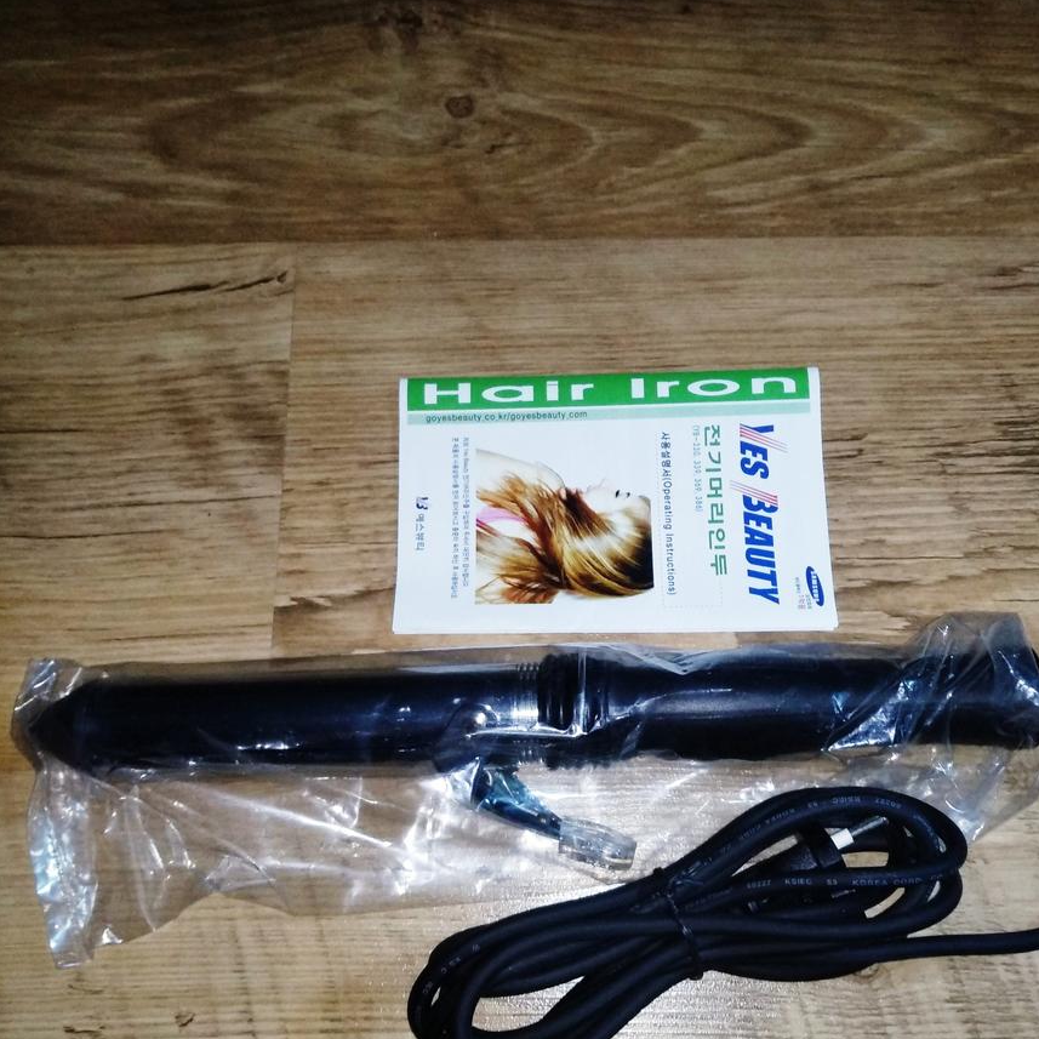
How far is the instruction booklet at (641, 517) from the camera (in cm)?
37.1
